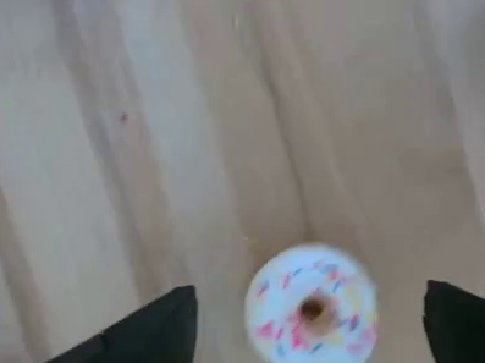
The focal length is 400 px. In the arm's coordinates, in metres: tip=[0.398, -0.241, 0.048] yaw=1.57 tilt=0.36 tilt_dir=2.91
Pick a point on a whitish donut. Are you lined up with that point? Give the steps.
Whitish donut: pixel (313, 311)
Where the gripper would land: (292, 278)
Gap right in the image ≈ 0.009 m
Gap up in the image ≈ -0.013 m
Image right, in the arm's axes = (cos(yaw), sin(yaw)) = (cos(1.57), sin(1.57)) = (0.001, 1.000)
Image up, in the arm's axes = (-sin(yaw), cos(yaw)) = (-1.000, 0.001)
Move = gap right × image right + gap up × image up = 0.009 × (0.001, 1.000) + (-0.013) × (-1.000, 0.001) = (0.013, 0.009) m
Target = tip + move = (0.398, -0.241) + (0.013, 0.009) = (0.411, -0.232) m
Distance to move = √(0.013² + 0.009²) = 0.016 m
Lined up (within 0.02 m)? 0.016 < 0.02, so yes
